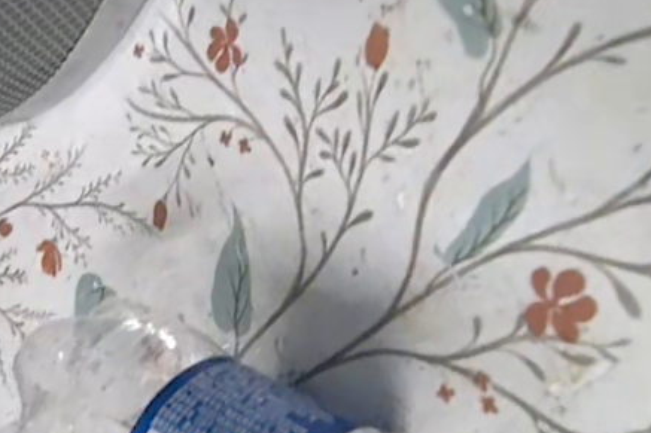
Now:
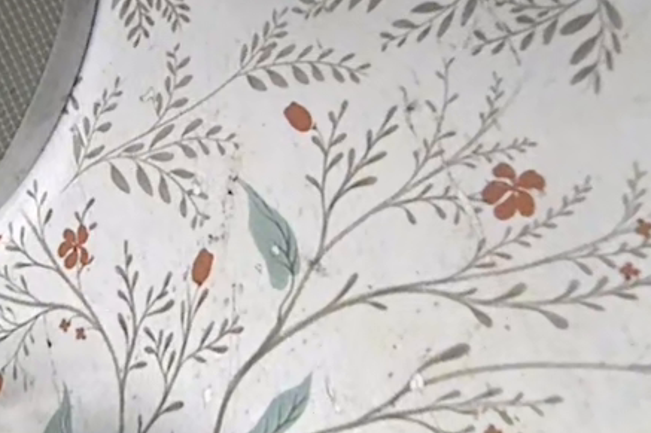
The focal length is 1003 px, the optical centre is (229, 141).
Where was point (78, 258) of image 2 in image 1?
[230, 58]
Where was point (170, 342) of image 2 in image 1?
[349, 143]
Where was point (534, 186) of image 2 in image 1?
out of view
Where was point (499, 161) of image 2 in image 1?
out of view
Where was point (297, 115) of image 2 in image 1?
out of view
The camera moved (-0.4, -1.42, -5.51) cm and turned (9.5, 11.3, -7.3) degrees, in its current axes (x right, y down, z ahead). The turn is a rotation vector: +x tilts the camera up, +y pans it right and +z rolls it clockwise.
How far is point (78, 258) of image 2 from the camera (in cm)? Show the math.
Match in image 1: (230, 58)
Lens distortion: small, but non-square pixels can throw off triangulation
Depth ≈ 31.9 cm
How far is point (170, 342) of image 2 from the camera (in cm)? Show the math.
Match in image 1: (349, 143)
Lens distortion: small, but non-square pixels can throw off triangulation
Depth ≈ 29.7 cm
